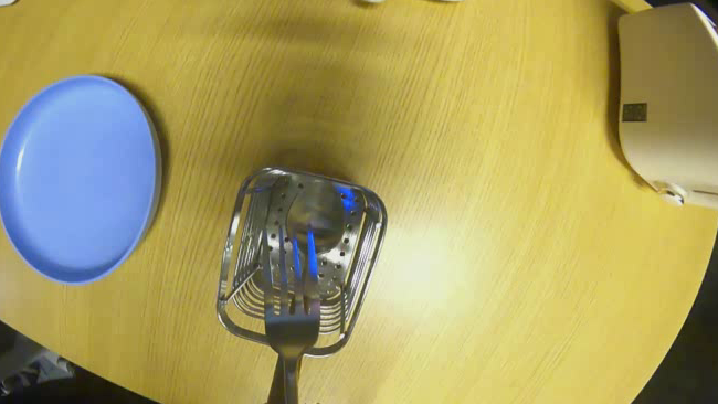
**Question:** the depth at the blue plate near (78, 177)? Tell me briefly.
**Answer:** The blue plate near (78, 177) has a depth from the camera of 25.8 centimeters.

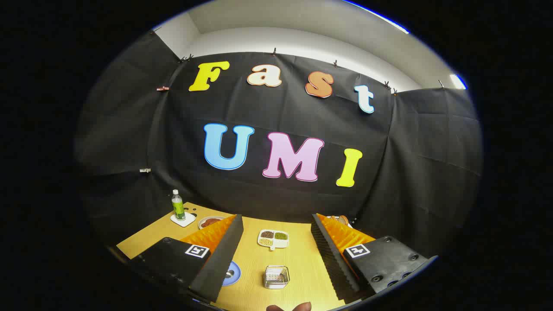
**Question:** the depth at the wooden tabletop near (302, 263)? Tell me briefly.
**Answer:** The wooden tabletop near (302, 263) has a depth from the camera of 44.7 centimeters.

